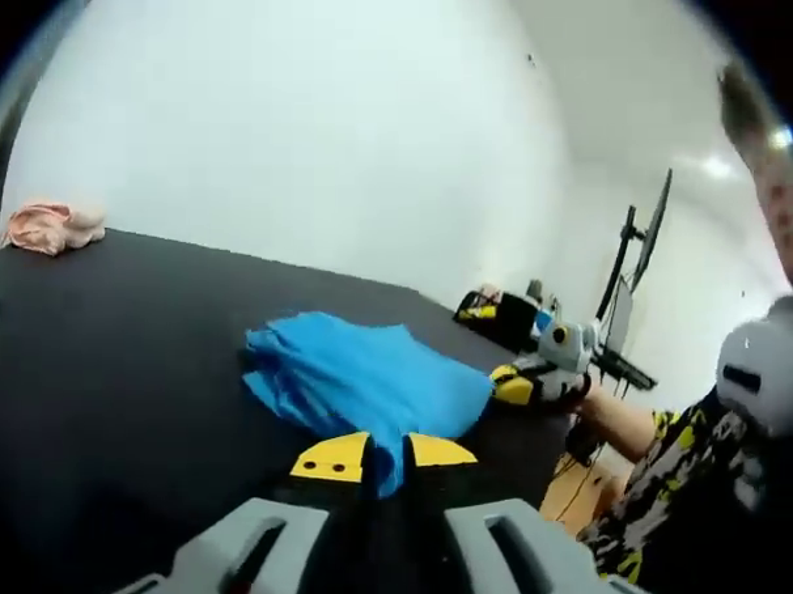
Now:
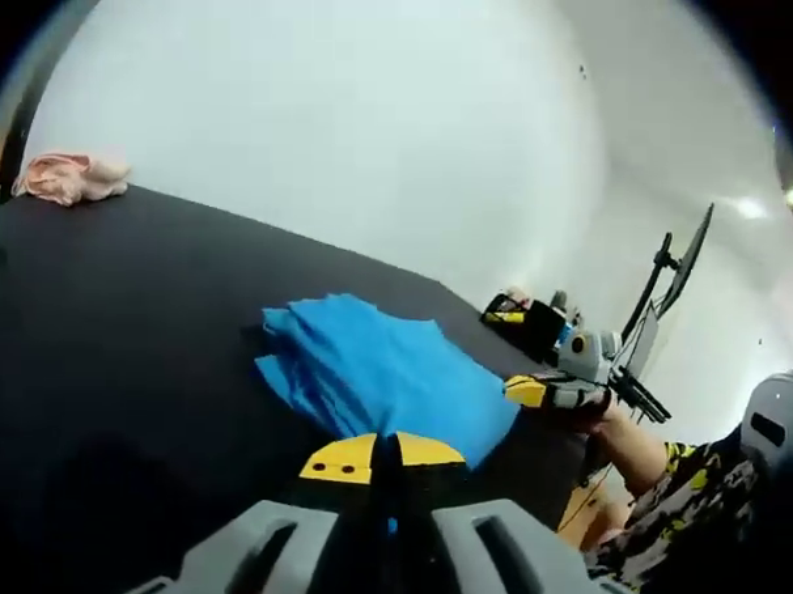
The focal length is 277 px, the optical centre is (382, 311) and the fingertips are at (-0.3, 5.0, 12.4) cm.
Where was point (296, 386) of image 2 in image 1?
[280, 394]
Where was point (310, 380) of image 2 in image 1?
[294, 388]
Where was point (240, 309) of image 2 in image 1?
[224, 335]
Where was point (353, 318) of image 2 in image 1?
[327, 332]
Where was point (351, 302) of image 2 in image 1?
[321, 318]
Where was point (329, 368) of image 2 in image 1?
[311, 377]
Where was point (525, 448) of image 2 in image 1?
[503, 431]
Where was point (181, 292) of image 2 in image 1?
[171, 326]
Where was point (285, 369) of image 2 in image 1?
[269, 381]
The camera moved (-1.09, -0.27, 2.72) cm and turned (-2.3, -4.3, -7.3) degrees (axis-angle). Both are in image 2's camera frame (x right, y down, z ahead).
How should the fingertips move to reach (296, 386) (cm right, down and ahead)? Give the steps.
Same point in image 1: (280, 394)
Lens distortion: too large to triangulate
Estimated depth ≈ 15.7 cm
Right of the camera ≈ -5.2 cm
Down from the camera ≈ 4.5 cm
From the fingertips = (right, down, depth) − fingertips = (-5.2, 4.5, 15.7) − (-0.3, 5.0, 12.4) = (-4.9, -0.5, 3.3) cm
Would the fingertips close on that exact spot? no
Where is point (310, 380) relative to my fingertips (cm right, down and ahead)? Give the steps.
Same point in image 1: (294, 388)
Lens distortion: too large to triangulate
Estimated depth ≈ 15.5 cm
Right of the camera ≈ -4.2 cm
Down from the camera ≈ 4.0 cm
From the fingertips = (right, down, depth) − fingertips = (-4.2, 4.0, 15.5) − (-0.3, 5.0, 12.4) = (-3.9, -1.0, 3.1) cm
Would the fingertips close on that exact spot? no
